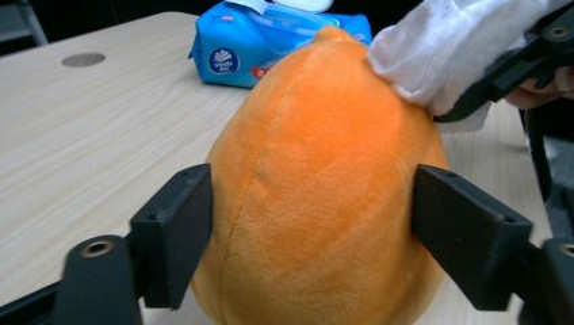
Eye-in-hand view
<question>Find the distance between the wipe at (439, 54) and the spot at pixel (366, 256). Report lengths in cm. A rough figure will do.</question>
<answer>about 8 centimeters</answer>
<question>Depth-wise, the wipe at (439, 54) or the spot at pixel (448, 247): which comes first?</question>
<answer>the spot at pixel (448, 247)</answer>
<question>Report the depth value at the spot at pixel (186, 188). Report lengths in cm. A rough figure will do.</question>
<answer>about 8 centimeters</answer>
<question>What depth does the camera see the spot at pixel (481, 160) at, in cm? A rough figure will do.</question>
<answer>about 26 centimeters</answer>
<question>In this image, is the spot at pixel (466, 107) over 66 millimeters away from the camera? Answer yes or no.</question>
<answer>yes</answer>
